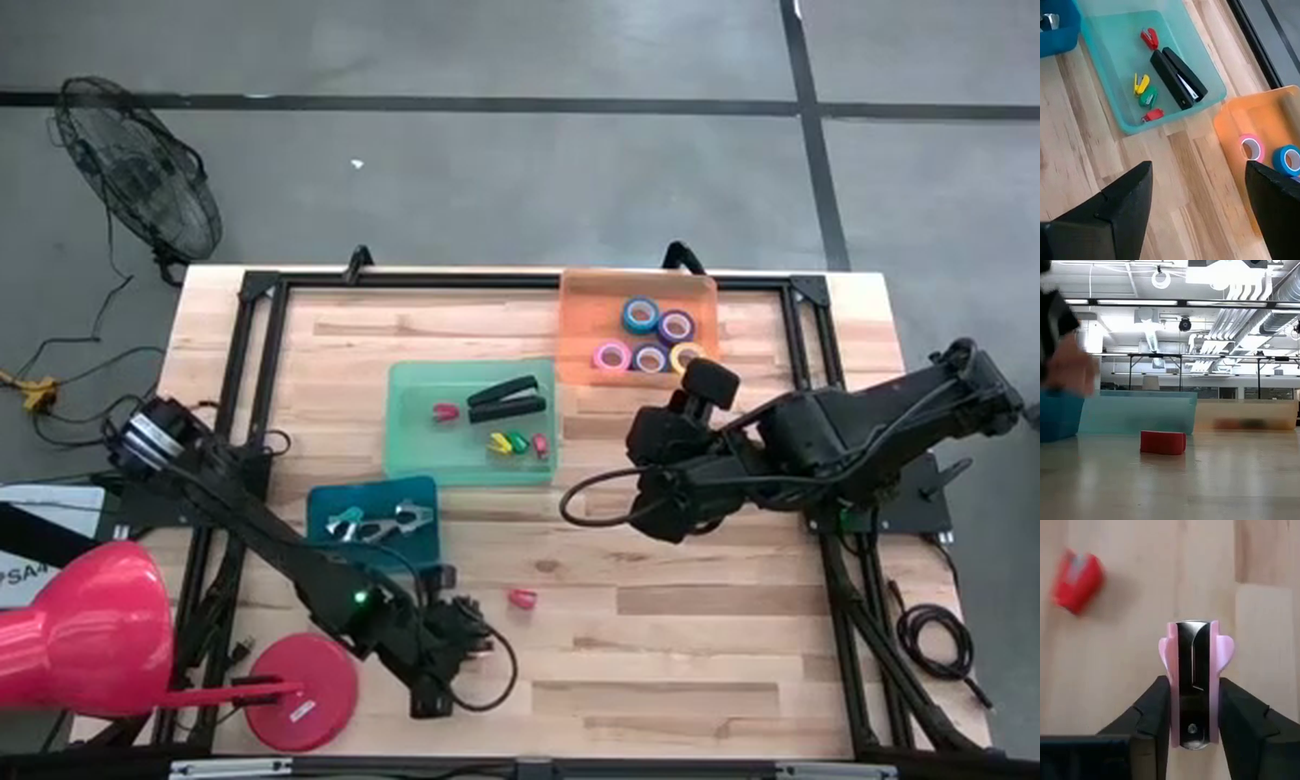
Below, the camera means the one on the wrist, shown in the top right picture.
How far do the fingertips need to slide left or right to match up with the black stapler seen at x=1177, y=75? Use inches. My estimate is 0.5 inches to the left.
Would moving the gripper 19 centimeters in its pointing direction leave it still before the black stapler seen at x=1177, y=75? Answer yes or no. yes
